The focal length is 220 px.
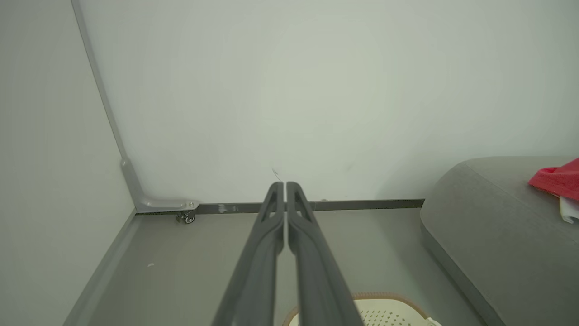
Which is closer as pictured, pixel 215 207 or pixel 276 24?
pixel 276 24

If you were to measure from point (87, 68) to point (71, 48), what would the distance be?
63 millimetres

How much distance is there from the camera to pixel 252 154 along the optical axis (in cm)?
78.2

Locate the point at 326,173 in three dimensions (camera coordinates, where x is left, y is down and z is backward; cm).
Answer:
(-13.9, -0.5, -84.6)

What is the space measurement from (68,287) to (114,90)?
542 mm

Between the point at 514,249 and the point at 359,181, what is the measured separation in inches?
19.54

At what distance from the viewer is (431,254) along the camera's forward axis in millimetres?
767

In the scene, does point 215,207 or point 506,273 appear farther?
point 215,207

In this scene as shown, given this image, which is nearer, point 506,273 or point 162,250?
point 506,273

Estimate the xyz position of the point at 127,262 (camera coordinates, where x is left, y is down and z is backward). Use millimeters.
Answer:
(516, 280, -676)

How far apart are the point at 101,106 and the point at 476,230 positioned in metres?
1.09

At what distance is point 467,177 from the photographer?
588 millimetres

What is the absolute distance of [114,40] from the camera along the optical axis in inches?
22.67

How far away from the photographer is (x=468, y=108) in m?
0.75

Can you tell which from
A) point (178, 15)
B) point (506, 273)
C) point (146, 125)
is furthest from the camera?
point (146, 125)

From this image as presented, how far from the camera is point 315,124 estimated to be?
74.1 centimetres

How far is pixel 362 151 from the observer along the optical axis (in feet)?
2.64

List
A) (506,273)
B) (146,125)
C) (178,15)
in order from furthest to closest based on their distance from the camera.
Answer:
(146,125) > (178,15) > (506,273)

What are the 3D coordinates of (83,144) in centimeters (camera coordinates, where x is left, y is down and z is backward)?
(54.8, -8.1, -55.9)

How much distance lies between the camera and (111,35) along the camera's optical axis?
0.57m

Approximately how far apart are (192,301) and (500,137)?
1210mm

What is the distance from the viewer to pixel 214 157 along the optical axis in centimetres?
77.7

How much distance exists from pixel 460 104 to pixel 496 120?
18.5 cm
